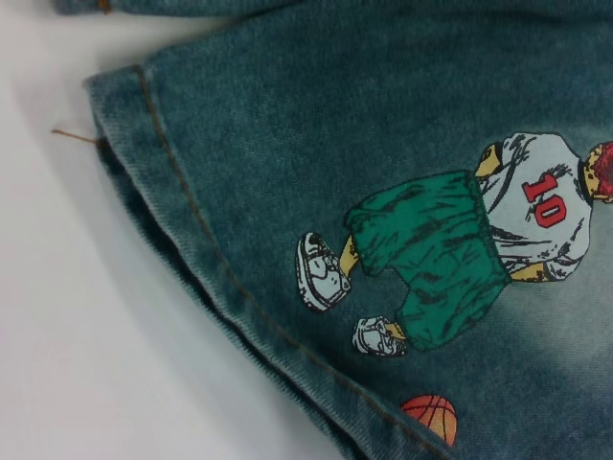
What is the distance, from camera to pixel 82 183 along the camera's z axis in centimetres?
17.1

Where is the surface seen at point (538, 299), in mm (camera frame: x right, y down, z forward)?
(94, 26, 232)

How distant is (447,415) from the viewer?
0.673 ft

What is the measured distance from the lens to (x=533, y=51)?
236 mm

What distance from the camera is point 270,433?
7.57 inches

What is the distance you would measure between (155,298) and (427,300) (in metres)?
0.096

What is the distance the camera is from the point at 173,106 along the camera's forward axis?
0.582ft

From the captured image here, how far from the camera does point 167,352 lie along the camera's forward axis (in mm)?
179

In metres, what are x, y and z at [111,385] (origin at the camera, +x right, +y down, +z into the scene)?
(-0.056, 0.045, 0.173)

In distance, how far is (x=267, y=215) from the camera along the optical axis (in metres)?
0.189

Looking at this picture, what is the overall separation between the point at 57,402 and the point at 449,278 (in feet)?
0.451

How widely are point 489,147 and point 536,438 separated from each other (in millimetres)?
111

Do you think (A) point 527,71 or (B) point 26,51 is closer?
(B) point 26,51

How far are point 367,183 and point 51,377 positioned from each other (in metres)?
0.118

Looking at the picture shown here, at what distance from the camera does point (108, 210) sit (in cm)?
17.3

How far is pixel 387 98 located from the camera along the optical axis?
0.210 metres

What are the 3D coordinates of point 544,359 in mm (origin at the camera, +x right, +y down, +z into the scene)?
(92, 48, 223)

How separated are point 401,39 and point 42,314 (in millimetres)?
151

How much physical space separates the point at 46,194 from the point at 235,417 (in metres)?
0.089
